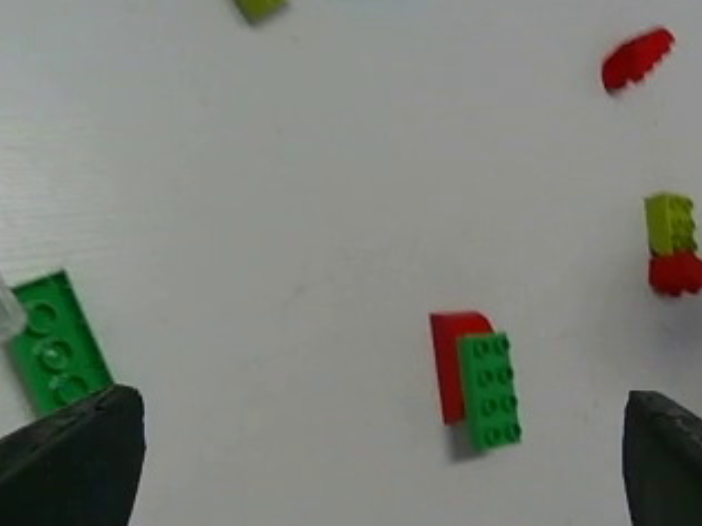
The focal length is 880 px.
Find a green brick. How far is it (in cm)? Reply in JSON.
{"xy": [58, 358], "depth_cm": 35.6}
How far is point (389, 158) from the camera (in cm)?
49.5
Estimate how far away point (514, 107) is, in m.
0.569
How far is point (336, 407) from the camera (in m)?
0.449
